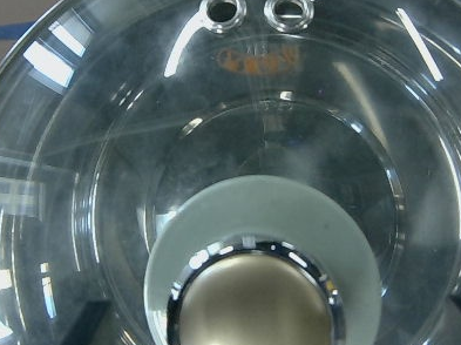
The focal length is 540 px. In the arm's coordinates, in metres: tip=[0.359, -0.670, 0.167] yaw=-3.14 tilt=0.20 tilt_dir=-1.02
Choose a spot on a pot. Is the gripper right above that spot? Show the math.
Pot: at (260, 209)
Going straight down, the gripper lands at: (275, 309)
Gap right in the picture ≈ -0.003 m
Gap up in the picture ≈ 0.030 m
Picture right, in the arm's axes = (cos(yaw), sin(yaw)) = (cos(-3.14), sin(-3.14)) = (-1.000, -0.002)
Picture up, in the arm's axes = (-sin(yaw), cos(yaw)) = (0.002, -1.000)
Move = gap right * picture right + gap up * picture up = -0.003 * (-1.000, -0.002) + 0.030 * (0.002, -1.000) = (0.003, -0.030) m
Goal = tip + move = (0.359, -0.670) + (0.003, -0.030) = (0.362, -0.700) m
Length of the move = sqrt(0.003^2 + (-0.030)^2) = 0.030 m
Lined up (within 0.02 m)? 0.030 >= 0.02, so no
